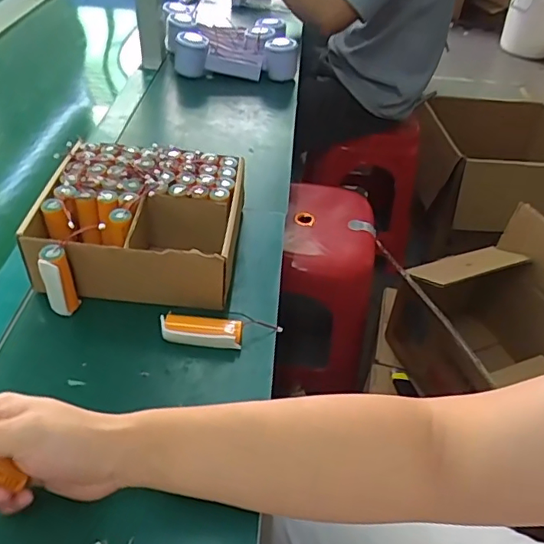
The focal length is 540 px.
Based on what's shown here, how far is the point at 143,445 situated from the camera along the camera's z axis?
34.9 cm

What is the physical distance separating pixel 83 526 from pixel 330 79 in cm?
132.9

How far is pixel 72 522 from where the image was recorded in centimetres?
37.2

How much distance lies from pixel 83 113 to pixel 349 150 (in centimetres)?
89.0

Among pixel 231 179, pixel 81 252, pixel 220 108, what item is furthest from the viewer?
pixel 220 108

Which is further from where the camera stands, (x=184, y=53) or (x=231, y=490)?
(x=184, y=53)

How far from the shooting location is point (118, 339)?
507mm

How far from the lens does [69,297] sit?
50.0cm

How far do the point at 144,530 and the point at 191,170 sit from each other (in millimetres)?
362

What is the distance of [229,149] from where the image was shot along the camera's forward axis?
0.816m

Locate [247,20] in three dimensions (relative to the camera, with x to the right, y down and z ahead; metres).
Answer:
(-0.061, -0.639, 1.365)

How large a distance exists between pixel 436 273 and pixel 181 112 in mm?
520

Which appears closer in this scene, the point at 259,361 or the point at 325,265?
the point at 259,361

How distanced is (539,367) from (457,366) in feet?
0.662

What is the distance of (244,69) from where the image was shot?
0.979m

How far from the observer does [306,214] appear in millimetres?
1167

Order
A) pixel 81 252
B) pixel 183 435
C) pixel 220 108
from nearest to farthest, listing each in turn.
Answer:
pixel 183 435 → pixel 81 252 → pixel 220 108

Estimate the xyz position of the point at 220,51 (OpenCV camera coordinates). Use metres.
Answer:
(-0.094, -0.401, 0.980)

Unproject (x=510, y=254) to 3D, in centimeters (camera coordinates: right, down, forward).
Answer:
(42.9, -3.1, 96.7)

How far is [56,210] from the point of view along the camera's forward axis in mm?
520

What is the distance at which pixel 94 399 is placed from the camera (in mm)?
457

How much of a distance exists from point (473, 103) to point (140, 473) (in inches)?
81.44

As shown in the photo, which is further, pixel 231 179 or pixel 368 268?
pixel 368 268
